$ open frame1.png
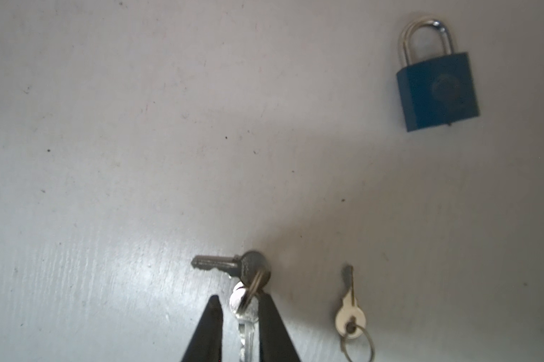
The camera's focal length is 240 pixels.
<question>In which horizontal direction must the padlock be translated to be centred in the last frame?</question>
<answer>left</answer>
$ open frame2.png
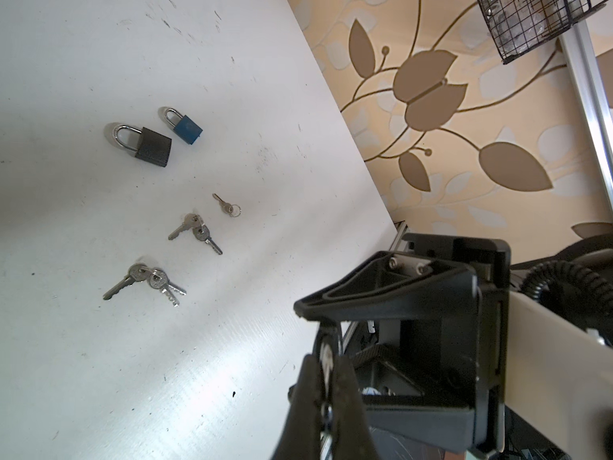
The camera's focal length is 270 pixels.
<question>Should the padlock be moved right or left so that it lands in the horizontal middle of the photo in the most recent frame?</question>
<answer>right</answer>
